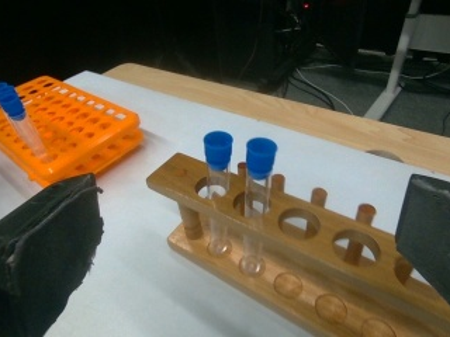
Between the orange rack and the blue cap @ column 217, row 139, the greater distance from the camera belongs to the orange rack.
The blue-capped tube @ column 260, row 148 has a depth from the camera of 6.3 inches.
The width of the blue cap @ column 217, row 139 is 0.6 inches.
Taking its longest dimension, the blue cap @ column 217, row 139 measures about 0.8 inches.
